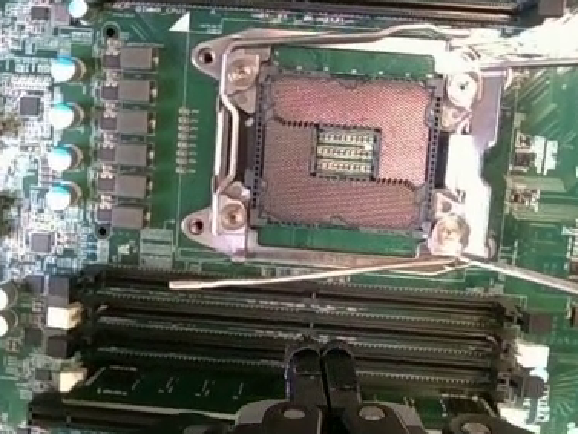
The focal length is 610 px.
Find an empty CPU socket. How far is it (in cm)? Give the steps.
Pixel: (347, 144)
Edges: (218, 142), (482, 159)
Apparent size = √((482 − 218)² + (159 − 142)²) = 265 px
Actual size ≈ 8.4 cm
Distance from the camera = focal length × actual size / apparent size = 610 × 8.4 / 265 = 19.3 cm
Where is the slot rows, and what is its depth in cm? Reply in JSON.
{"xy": [293, 313], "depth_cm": 20.2}
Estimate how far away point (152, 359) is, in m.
0.20
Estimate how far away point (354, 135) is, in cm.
19.6
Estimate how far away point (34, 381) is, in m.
0.21
